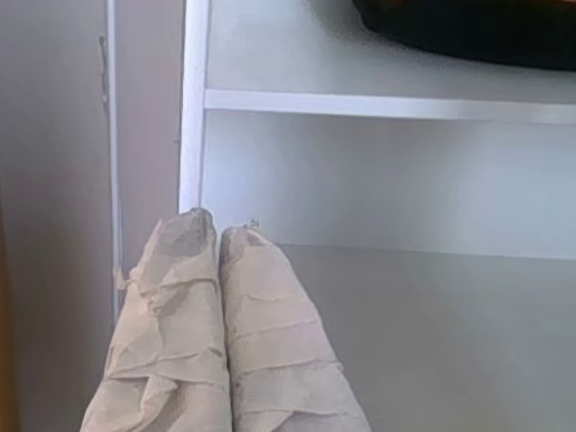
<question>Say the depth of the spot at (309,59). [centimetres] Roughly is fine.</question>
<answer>~77 cm</answer>
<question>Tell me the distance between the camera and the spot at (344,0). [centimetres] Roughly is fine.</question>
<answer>~93 cm</answer>
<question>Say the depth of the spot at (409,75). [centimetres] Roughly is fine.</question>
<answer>~76 cm</answer>
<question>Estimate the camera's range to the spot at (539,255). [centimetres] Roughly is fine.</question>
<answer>~135 cm</answer>
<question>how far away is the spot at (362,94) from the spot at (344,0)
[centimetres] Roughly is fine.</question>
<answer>~24 cm</answer>
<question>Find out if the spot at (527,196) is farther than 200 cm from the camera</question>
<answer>no</answer>
